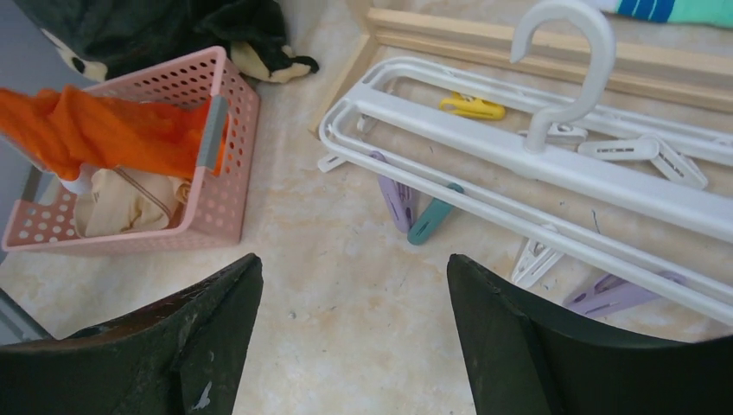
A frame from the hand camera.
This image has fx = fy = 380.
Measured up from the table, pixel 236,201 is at 0.8 inches.
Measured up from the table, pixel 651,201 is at 1.5 inches.
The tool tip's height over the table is 7.2 inches.
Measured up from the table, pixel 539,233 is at 2.4 inches.
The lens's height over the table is 12.5 inches.
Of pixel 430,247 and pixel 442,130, pixel 430,247 is lower.
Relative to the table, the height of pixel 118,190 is 1.7 inches.
